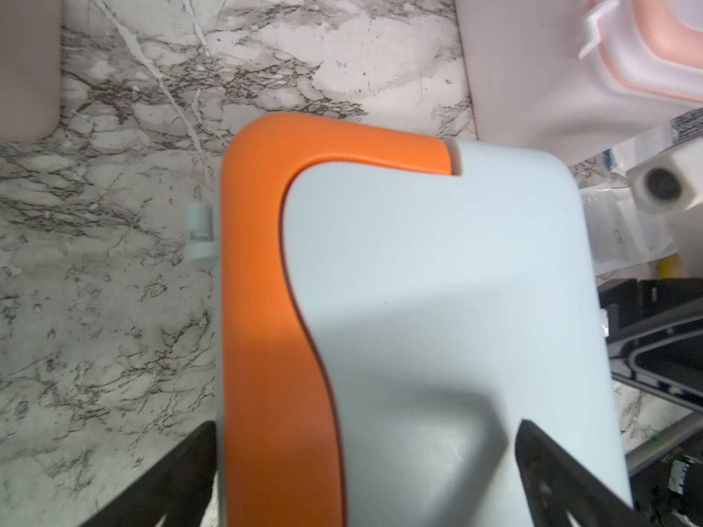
Can you tell me which is farther away, pixel x=68, y=163 or pixel x=363, y=173? Tell me briefly.
My answer is pixel x=68, y=163.
From this vantage point, how far off is pixel x=511, y=437? Tell me briefly.
Maybe 9.7 cm.
How much is the distance from pixel x=363, y=173 to the orange handle at x=268, y=297? Tell me briefly.
About 4.6 cm apart.
Please tell me the depth of pixel x=540, y=474 as seen from the camera. Tell me briefly.
Around 7.7 cm.
the camera and pixel x=64, y=308 less than 30 cm apart? Yes or no?
yes
